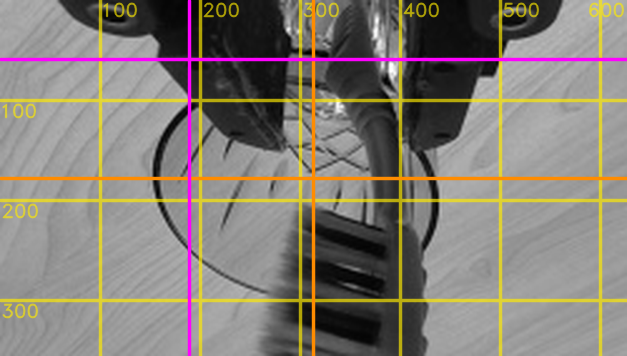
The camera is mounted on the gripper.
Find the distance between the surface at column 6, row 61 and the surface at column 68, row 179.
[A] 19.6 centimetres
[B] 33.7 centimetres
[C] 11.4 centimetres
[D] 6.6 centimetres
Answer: D
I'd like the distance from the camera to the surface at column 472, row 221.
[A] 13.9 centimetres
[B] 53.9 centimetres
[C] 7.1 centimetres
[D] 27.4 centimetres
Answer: D
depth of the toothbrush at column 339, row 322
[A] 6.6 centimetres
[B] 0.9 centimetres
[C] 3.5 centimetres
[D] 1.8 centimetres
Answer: A
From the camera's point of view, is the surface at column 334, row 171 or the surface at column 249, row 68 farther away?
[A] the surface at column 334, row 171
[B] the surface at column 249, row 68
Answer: A
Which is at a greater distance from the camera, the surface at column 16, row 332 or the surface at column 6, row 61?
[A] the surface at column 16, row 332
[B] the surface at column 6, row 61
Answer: A
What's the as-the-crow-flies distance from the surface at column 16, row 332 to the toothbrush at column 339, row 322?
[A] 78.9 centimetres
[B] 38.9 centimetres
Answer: B
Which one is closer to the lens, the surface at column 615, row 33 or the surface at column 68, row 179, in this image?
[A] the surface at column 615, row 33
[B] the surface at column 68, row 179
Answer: A
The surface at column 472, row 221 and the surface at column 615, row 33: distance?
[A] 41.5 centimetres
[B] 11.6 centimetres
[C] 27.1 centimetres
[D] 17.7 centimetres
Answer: B
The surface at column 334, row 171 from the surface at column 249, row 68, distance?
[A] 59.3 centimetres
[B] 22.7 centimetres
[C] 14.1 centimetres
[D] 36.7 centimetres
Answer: C
